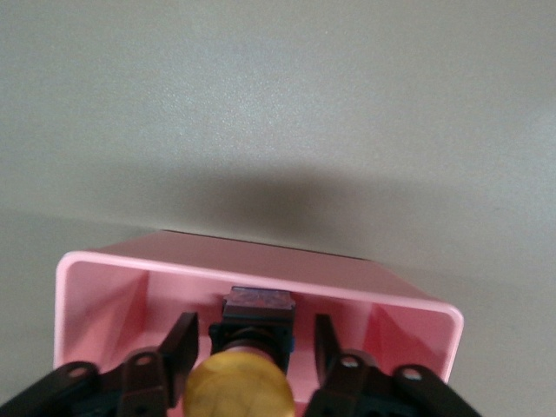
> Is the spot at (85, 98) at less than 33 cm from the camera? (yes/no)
Yes.
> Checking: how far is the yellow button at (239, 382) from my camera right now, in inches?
It's 4 in away.
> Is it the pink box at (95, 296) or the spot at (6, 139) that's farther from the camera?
The more distant is the spot at (6, 139).
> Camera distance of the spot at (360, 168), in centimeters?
18 cm.
